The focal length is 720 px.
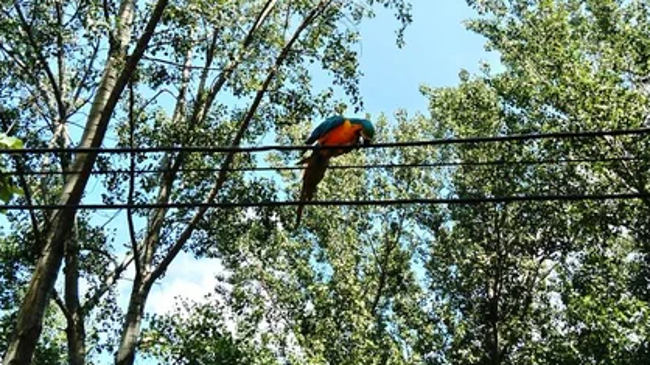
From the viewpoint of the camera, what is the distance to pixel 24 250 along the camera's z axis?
11.6 m

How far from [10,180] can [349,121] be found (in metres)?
2.67

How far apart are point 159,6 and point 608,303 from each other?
10.4 metres

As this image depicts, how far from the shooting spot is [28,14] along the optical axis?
10.5 m

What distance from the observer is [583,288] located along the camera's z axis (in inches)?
621

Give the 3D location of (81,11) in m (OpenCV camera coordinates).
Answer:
(-3.50, -2.46, 10.33)

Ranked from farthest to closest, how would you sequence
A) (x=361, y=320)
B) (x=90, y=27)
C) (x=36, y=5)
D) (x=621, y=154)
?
(x=361, y=320) > (x=621, y=154) > (x=36, y=5) > (x=90, y=27)

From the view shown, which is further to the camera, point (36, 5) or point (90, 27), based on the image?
point (36, 5)

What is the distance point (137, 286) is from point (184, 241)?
0.95 m

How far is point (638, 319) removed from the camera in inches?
528

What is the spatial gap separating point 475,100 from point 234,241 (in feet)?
24.2

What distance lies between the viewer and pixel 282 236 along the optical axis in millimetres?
18894

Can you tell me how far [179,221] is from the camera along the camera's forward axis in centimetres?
1210

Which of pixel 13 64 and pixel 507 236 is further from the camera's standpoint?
pixel 507 236

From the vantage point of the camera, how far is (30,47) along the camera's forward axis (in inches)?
426

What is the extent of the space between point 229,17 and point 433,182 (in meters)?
11.4

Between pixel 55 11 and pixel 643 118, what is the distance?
10.3 metres

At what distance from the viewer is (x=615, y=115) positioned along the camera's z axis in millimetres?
12856

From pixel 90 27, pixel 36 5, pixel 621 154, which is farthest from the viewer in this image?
pixel 621 154

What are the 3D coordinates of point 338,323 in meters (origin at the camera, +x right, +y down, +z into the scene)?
(0.31, 3.33, 17.09)

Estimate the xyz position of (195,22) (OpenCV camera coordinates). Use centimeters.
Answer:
(-175, -216, 965)

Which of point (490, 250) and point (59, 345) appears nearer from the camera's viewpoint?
point (59, 345)

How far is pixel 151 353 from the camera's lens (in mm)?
11926
